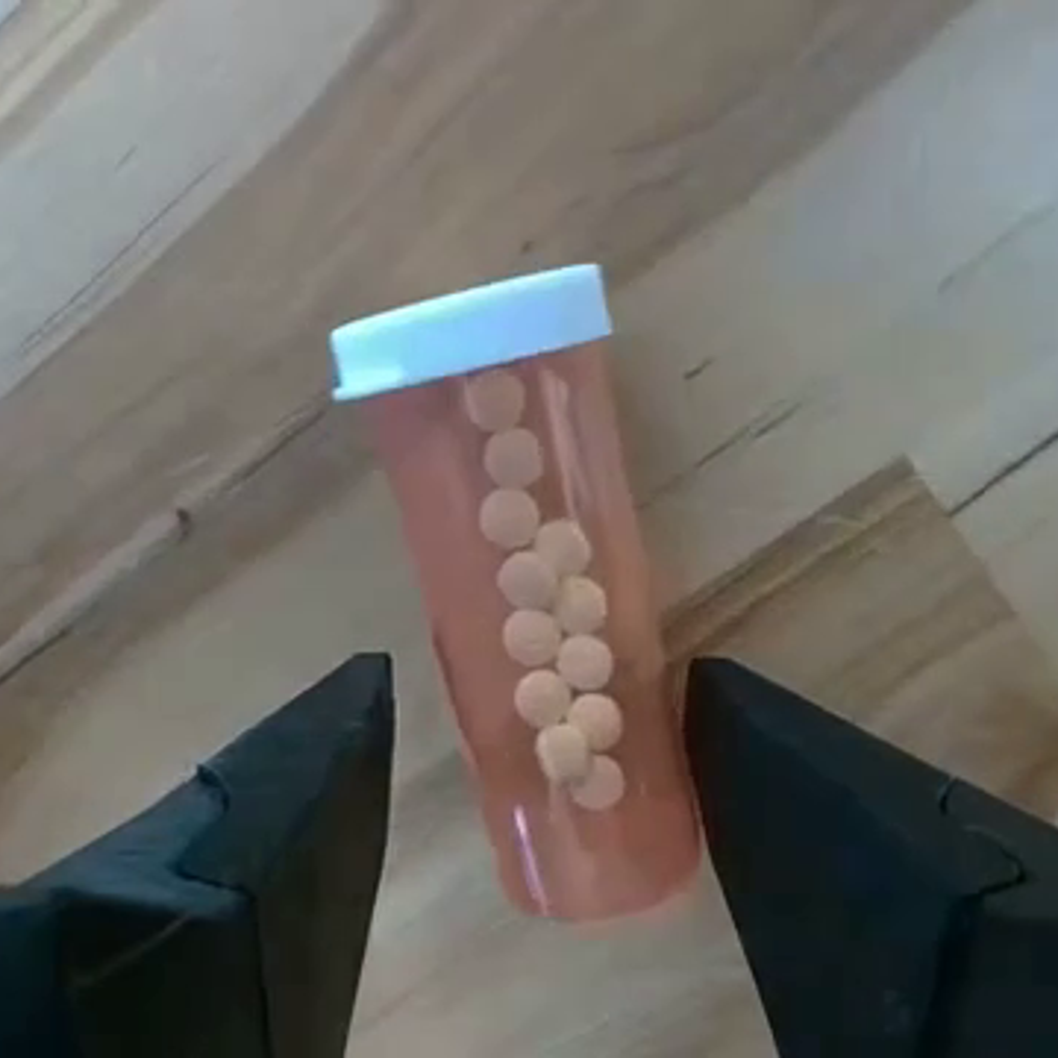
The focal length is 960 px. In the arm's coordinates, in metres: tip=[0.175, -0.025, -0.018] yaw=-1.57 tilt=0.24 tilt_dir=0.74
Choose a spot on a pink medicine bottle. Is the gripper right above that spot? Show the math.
Pink medicine bottle: at (539, 615)
Spot straight below the gripper: (561, 702)
Error right in the image ~ -0.001 m
Error up in the image ~ 0.014 m
Image right, in the arm's axes = (cos(yaw), sin(yaw)) = (cos(-1.57), sin(-1.57)) = (0.001, -1.000)
Image up, in the arm's axes = (-sin(yaw), cos(yaw)) = (1.000, 0.001)
Move = error right * image right + error up * image up = -0.001 * (0.001, -1.000) + 0.014 * (1.000, 0.001) = (0.014, 0.001) m
New position = tip + move = (0.175, -0.025) + (0.014, 0.001) = (0.189, -0.024) m
Length of the move = sqrt(0.014**2 + 0.001**2) = 0.014 m
Lined up (within 0.02 m)? 0.014 < 0.02, so yes
